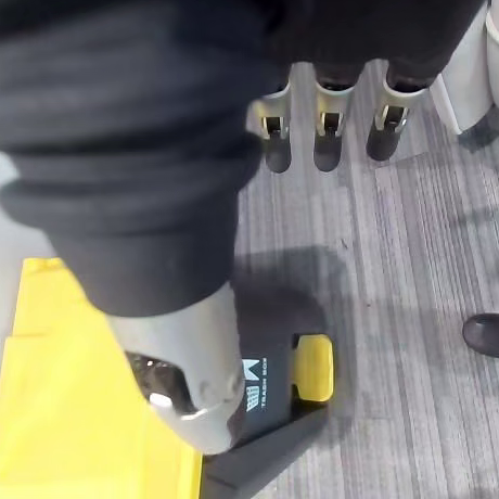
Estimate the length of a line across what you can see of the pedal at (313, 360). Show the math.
Actual span ≈ 12.3 cm
Edge pixels: (313, 334), (313, 402)
Span in pixels = 402 - 334 = 68 px
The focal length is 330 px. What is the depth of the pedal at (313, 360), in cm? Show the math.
Depth = focal length · actual span / span in pixels = 330 · 12.3 / 68 = 59.7 cm
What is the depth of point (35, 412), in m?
0.371
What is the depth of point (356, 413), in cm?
60.7
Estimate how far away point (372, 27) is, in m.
0.062
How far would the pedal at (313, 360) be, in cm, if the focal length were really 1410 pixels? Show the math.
Depth = focal length · actual span / span in pixels = 1410 · 12.3 / 68 = 255.0 cm
